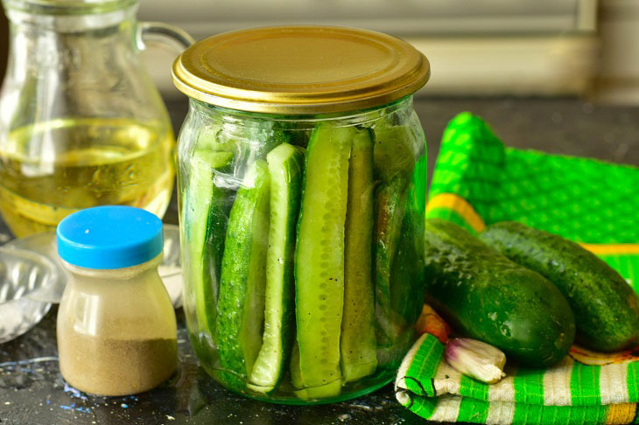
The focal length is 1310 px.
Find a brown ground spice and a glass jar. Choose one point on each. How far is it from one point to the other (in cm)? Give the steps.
Brown ground spice: pixel (116, 364), depth ≈ 46.8 cm
Glass jar: pixel (302, 210), depth ≈ 43.2 cm
Gap across the image ≈ 8.6 cm
Depth gap = 46.8 - 43.2 = 3.6 cm
Total distance = √(gap across the image² + depth gap²) = √(8.6² + 3.6²) = 9.3 cm
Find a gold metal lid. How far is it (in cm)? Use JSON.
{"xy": [300, 70], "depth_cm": 43.9}
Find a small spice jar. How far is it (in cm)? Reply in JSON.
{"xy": [115, 303], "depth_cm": 46.1}
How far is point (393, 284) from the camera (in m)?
0.457
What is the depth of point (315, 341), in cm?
44.3
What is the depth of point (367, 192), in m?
0.438
